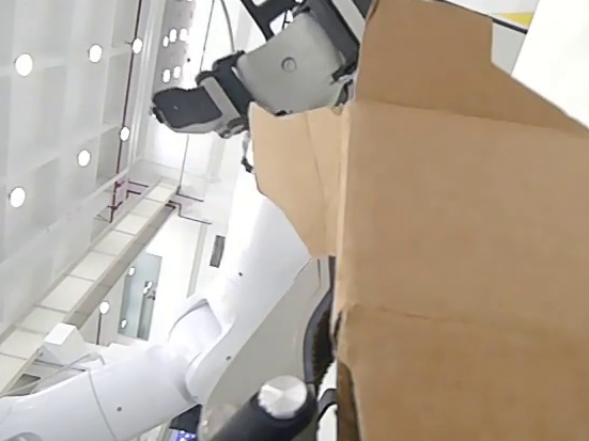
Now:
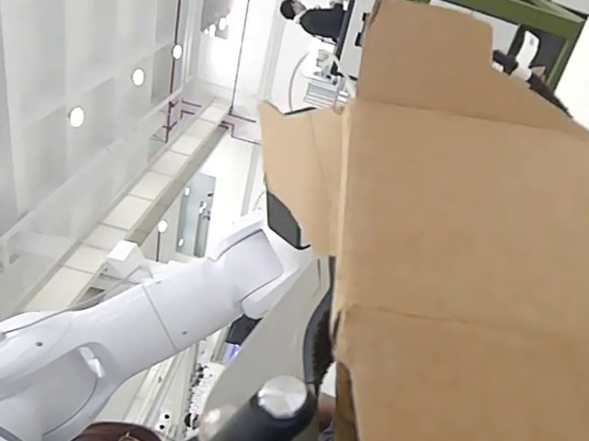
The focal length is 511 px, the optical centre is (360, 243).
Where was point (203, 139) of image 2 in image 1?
[149, 218]
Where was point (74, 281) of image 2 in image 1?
[5, 367]
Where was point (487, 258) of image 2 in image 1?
moved
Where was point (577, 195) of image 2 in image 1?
moved
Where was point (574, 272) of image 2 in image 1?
moved
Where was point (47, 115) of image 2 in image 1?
out of view
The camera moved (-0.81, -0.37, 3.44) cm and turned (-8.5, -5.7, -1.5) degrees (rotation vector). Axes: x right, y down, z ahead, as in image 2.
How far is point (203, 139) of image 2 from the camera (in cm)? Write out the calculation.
Same point in image 1: (149, 218)
Lens distortion: small
Without the rotation = (149, 218) rotated by (8.5, 5.7, 1.5) degrees = (205, 138)
Disparity in x = 205 - 203 = 2 px, too small to triangulate
Depth ~ 680.2 cm
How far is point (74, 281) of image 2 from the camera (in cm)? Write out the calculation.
Same point in image 1: (5, 367)
Lens distortion: too large to triangulate
Depth ~ 557.6 cm
